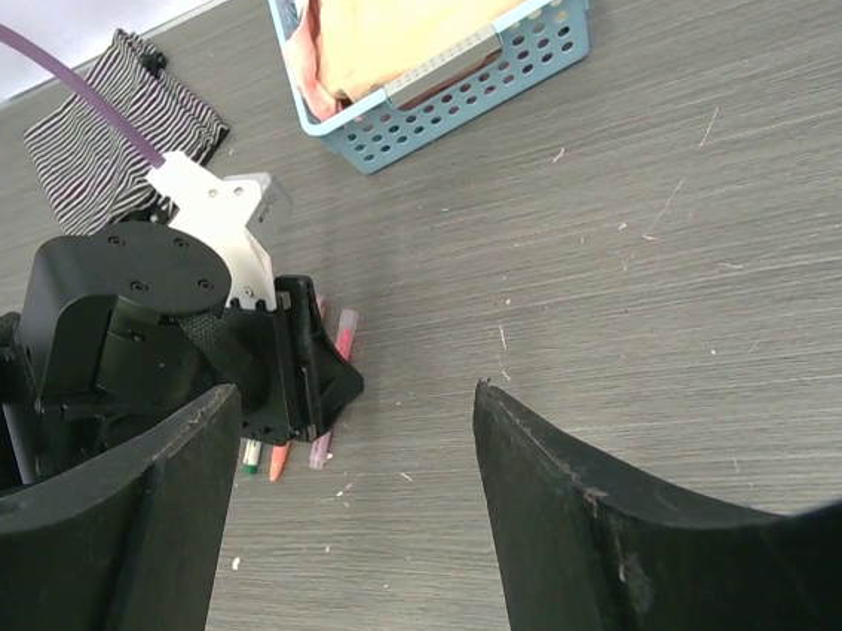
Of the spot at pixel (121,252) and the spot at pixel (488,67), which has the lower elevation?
spot at pixel (488,67)
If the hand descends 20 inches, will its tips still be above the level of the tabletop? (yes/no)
No.
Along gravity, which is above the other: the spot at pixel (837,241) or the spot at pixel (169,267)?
spot at pixel (169,267)
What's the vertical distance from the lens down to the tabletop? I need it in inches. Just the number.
14.7
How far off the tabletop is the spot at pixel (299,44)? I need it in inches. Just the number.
3.5
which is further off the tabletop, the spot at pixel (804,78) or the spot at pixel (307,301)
spot at pixel (307,301)
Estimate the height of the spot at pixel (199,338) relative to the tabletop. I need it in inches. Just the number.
8.3
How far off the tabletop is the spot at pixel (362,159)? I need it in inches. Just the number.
0.9
